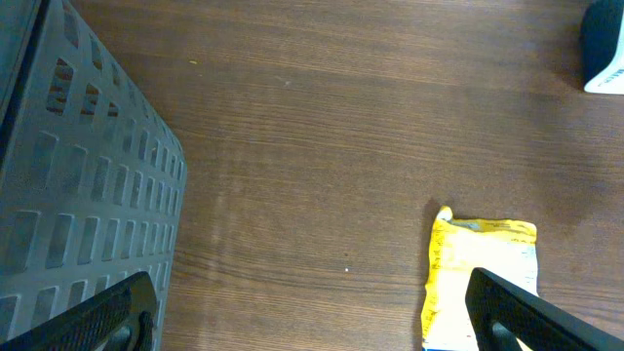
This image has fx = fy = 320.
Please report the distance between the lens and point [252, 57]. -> Roughly 41.8 cm
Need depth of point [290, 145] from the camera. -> Roughly 39.2 cm
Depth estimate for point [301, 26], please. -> Roughly 42.8 cm
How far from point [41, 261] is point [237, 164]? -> Roughly 24.2 cm
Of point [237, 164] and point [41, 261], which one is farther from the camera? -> Point [237, 164]
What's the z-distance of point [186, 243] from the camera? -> Roughly 36.8 cm
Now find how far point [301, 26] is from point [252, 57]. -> Roughly 8.0 cm
